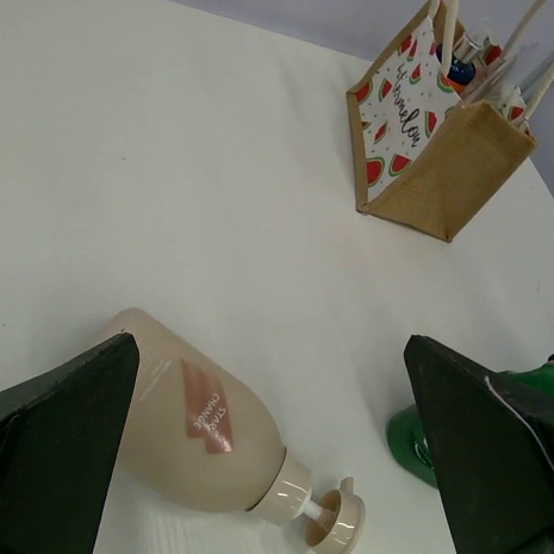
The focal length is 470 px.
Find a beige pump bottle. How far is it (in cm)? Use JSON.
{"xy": [195, 429], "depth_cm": 27.2}
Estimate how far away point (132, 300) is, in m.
0.359
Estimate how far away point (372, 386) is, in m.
0.423
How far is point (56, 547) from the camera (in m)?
0.097
